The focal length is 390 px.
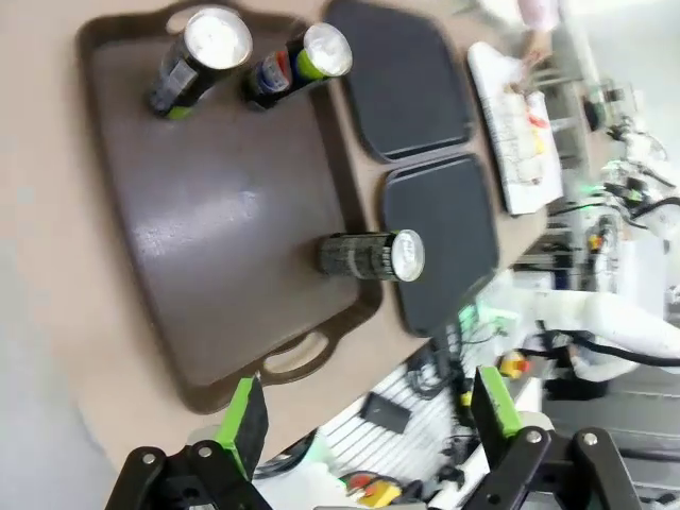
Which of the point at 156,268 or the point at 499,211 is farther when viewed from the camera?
the point at 499,211

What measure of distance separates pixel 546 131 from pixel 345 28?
728 millimetres

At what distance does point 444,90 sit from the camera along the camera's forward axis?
660 mm

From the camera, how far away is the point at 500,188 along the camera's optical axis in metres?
0.803

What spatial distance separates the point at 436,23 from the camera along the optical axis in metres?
0.657

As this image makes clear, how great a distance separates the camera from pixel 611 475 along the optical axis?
0.216ft

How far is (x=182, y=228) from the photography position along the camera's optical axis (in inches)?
13.58

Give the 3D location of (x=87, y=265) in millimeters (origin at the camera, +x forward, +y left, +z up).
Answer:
(284, 218, -4)

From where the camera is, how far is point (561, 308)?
90.1 cm

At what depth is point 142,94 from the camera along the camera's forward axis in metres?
0.309

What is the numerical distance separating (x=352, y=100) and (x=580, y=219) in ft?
8.576

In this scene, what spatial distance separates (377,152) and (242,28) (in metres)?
0.301

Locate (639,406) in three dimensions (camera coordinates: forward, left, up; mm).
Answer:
(2567, -2728, -1331)

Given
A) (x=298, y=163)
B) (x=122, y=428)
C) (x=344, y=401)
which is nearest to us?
(x=122, y=428)

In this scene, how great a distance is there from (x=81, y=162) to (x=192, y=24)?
15.6 centimetres

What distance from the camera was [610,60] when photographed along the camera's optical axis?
316.8 cm

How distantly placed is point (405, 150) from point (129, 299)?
438mm

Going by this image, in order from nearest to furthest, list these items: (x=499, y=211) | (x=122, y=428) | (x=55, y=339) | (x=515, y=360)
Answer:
(x=55, y=339)
(x=122, y=428)
(x=499, y=211)
(x=515, y=360)

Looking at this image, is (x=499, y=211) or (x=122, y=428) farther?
(x=499, y=211)

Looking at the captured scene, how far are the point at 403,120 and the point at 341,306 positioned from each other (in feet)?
1.002

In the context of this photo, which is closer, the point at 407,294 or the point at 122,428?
the point at 122,428

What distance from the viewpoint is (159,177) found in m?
0.327

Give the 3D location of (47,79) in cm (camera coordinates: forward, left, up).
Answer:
(24.4, 26.1, 16.2)
